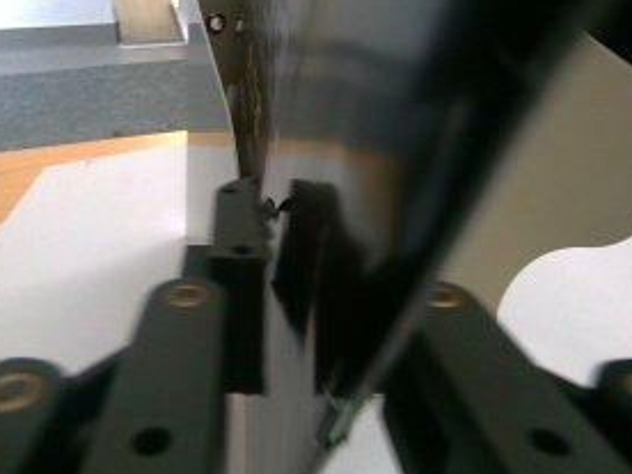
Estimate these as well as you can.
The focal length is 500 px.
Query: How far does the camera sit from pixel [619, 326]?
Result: Looks like 354 mm.
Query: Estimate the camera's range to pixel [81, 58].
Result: Looks like 1522 mm.
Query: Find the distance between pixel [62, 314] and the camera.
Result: Roughly 274 mm from the viewpoint.
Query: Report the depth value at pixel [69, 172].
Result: Looks like 350 mm.
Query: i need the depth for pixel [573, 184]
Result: 241 mm from the camera.
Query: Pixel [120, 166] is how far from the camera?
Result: Approximately 365 mm.
